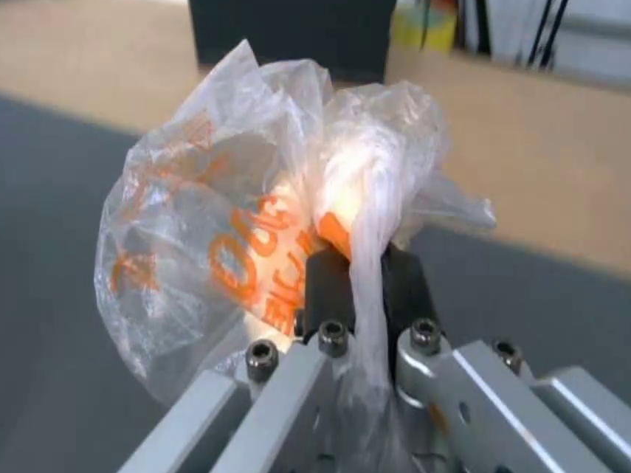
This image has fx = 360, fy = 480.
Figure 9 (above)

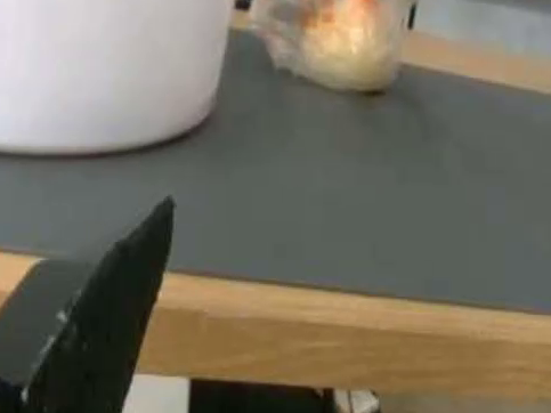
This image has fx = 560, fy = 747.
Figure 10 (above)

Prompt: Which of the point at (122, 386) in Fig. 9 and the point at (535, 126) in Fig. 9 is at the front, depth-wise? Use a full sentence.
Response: Checking the point at (122, 386) in Fig. 9 against the point at (535, 126) in Fig. 9, the one with less depth is the point at (122, 386) in Fig. 9.

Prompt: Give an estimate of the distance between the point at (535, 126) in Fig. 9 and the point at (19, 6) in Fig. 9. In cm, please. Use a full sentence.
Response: The estimated distance from the point at (19, 6) in Fig. 9 to the point at (535, 126) in Fig. 9 is 64.6 centimeters.

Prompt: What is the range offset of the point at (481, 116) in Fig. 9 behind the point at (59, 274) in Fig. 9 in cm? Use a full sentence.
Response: Along the optical axis, the point at (481, 116) in Fig. 9 is offset behind the point at (59, 274) in Fig. 9 by 14.8 centimeters.

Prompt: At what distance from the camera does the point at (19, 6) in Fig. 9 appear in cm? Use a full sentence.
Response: The point at (19, 6) in Fig. 9 is at a depth of 48.8 centimeters.

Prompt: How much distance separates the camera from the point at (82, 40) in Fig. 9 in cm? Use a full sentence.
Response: The depth at the point at (82, 40) in Fig. 9 is 43.2 centimeters.

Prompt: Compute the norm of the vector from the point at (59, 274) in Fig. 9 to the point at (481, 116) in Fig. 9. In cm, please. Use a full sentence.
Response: The straight-line distance between the point at (59, 274) in Fig. 9 and the point at (481, 116) in Fig. 9 is 37.6 centimeters.

